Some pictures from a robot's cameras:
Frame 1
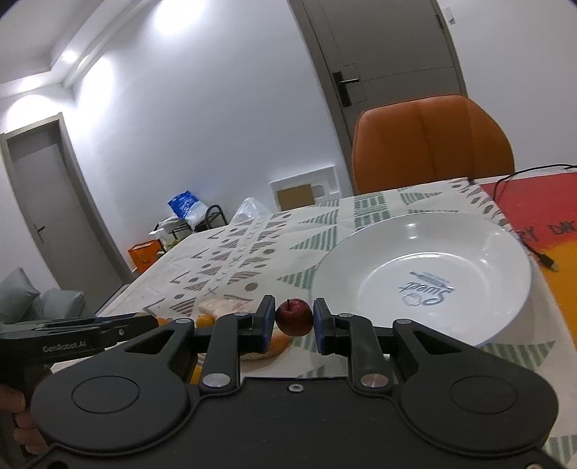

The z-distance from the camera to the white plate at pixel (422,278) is 248 mm.
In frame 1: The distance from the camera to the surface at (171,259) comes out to 556 mm.
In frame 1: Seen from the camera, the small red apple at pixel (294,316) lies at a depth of 120 mm.
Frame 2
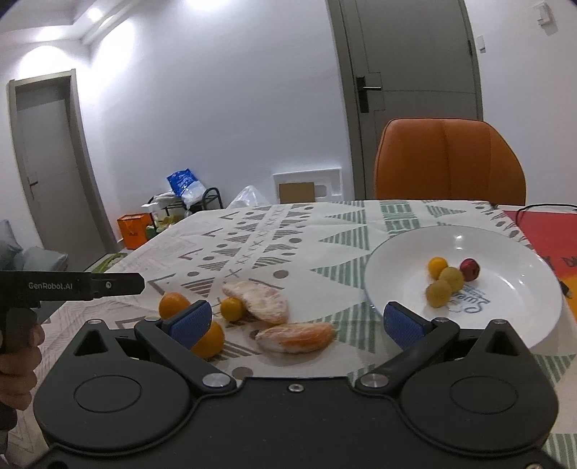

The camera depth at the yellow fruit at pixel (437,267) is 255 mm.
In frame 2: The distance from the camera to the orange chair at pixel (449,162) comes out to 667 mm.
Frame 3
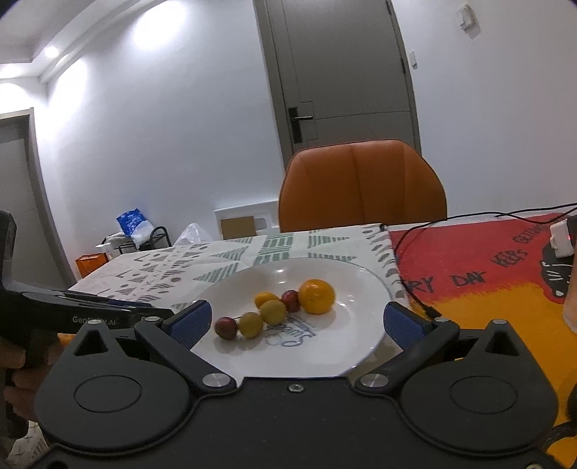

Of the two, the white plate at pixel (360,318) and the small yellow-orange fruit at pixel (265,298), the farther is the small yellow-orange fruit.
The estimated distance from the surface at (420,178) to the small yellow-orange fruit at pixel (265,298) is 592 mm.
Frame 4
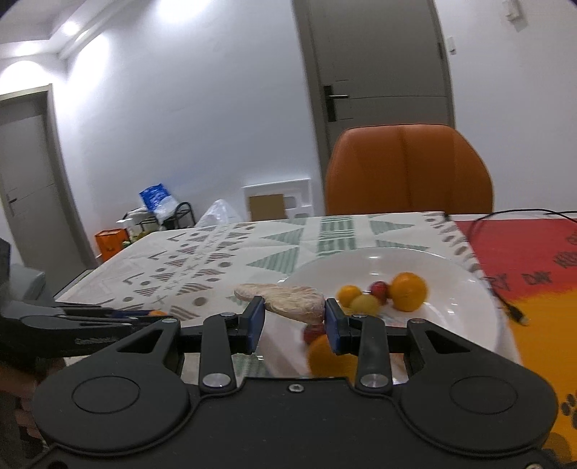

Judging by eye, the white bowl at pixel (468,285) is 210 mm from the camera.
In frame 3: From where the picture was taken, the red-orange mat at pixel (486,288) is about 260 mm away.
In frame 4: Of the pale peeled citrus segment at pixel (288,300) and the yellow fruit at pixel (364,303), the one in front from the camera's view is the pale peeled citrus segment.
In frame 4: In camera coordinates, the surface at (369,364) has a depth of 64 mm.
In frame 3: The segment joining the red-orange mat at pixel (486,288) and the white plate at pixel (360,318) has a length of 170 mm.
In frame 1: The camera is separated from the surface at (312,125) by 1578 mm.
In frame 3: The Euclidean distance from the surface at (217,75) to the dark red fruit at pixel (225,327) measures 1749 mm.
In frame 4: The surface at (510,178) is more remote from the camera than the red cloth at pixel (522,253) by 549 mm.
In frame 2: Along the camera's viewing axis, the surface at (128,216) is 2219 mm out.
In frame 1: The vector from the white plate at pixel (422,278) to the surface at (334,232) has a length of 176 mm.
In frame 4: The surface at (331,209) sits 656 mm from the camera.
